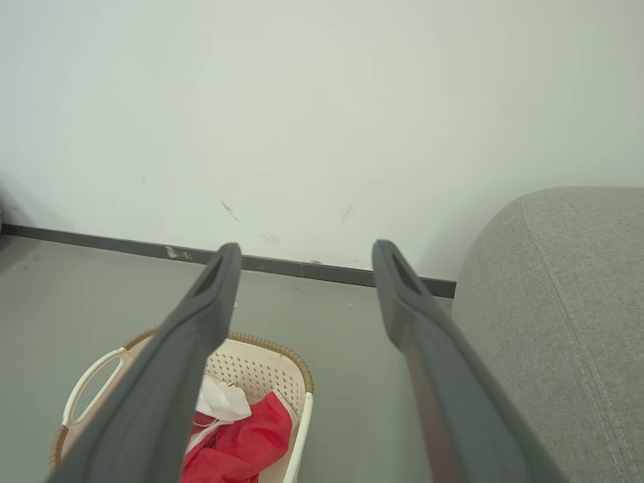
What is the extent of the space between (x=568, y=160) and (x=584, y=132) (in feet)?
0.132

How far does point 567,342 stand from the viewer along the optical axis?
0.812 feet

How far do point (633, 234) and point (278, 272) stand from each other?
0.510m

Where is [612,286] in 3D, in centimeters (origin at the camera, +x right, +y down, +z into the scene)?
(22.5, 3.6, 27.0)

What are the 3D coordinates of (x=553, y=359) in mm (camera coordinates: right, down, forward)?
(167, 86, 246)

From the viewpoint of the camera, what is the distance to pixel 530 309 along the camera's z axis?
0.292 meters

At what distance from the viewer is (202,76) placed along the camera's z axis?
0.493 m

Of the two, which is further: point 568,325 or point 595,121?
point 595,121

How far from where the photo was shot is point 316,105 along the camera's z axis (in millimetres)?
502

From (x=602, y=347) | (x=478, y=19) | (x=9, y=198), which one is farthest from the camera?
(x=9, y=198)

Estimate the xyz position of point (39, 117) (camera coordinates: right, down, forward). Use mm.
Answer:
(-502, -223, 548)

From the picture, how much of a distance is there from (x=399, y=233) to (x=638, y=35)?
1.237 feet

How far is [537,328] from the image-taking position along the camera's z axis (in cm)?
27.4

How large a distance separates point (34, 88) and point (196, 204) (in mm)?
330

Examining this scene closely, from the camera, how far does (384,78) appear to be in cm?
47.9

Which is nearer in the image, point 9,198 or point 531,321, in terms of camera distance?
point 531,321

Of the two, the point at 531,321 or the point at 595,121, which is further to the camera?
the point at 595,121

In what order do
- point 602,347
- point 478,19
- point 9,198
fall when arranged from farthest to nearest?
point 9,198, point 478,19, point 602,347

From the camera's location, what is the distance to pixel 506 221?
0.402 m

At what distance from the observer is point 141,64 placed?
1.606 feet

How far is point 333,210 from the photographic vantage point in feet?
1.909

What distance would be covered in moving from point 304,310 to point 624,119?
1.874ft

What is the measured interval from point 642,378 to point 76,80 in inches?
29.61
